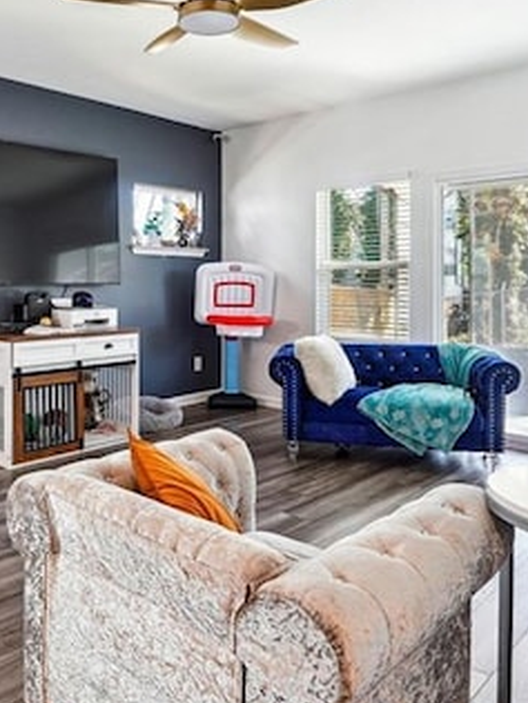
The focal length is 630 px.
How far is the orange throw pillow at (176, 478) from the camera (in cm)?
148.4
